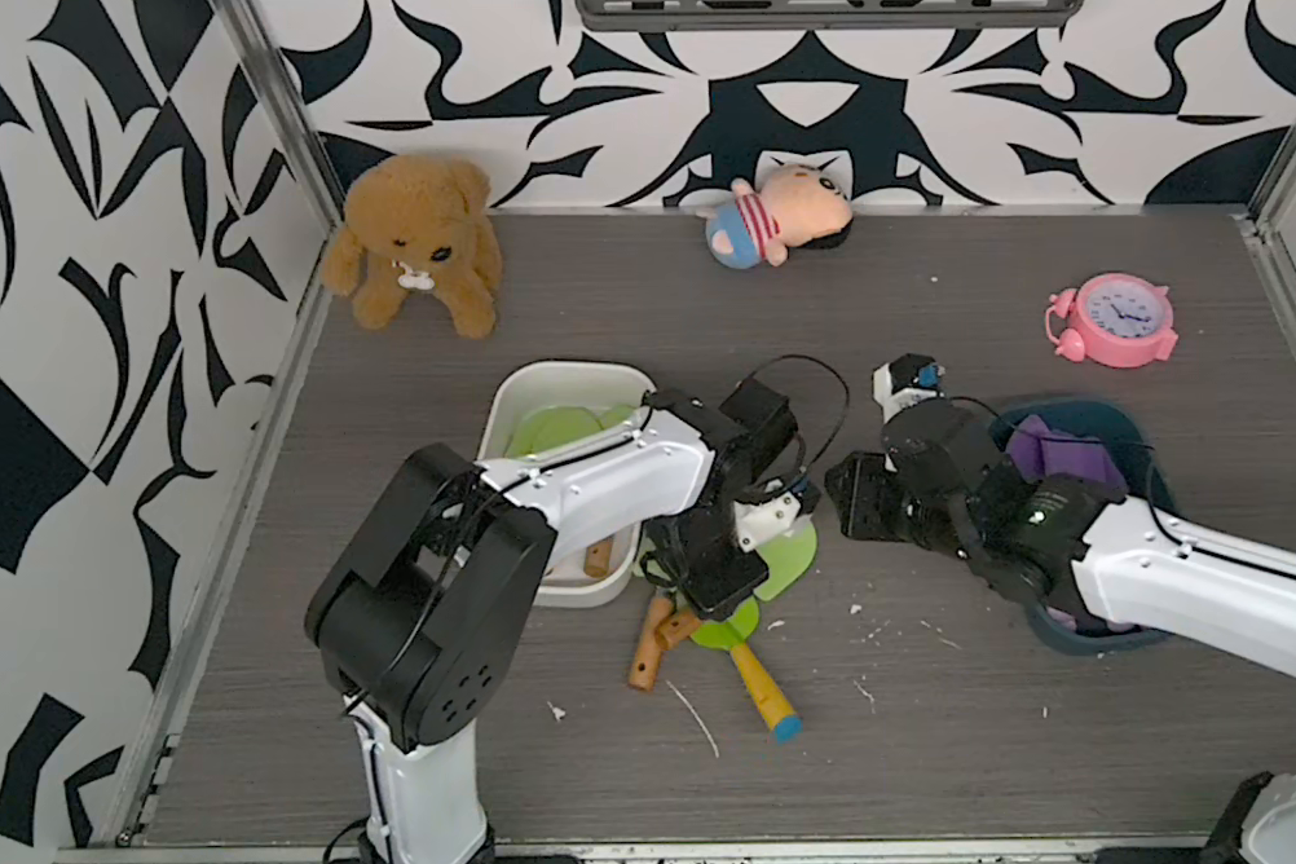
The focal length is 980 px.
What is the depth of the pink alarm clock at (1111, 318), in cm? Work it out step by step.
Physical size: about 11.1 cm
Endpoints: (1111, 268), (1111, 367)
Size in the image = 367 - 268 = 99 px
Depth = focal length * physical size / size in the image = 980 * 11.1 / 99 = 109.9 cm
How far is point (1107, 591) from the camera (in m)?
0.58
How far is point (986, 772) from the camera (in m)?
0.82
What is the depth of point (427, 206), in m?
0.98
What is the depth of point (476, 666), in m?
0.47
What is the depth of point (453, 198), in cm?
100.6
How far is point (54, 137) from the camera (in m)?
0.79
